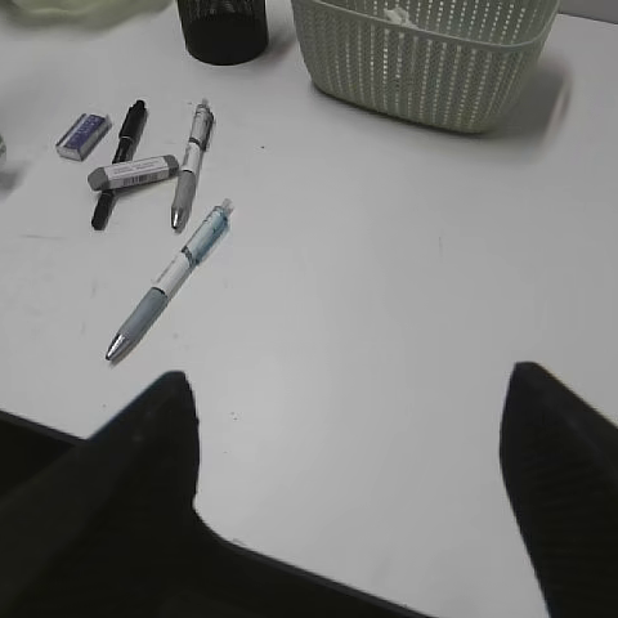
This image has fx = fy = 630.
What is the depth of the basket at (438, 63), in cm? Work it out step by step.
True size: about 18.3 cm
Edges: (307, 66), (533, 66)
Size in pixels = 533 - 307 = 226 px
Distance = focal length * true size / size in pixels = 630 * 18.3 / 226 = 51.0 cm
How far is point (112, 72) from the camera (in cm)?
56.0
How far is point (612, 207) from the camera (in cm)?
46.7
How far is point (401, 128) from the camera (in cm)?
52.3
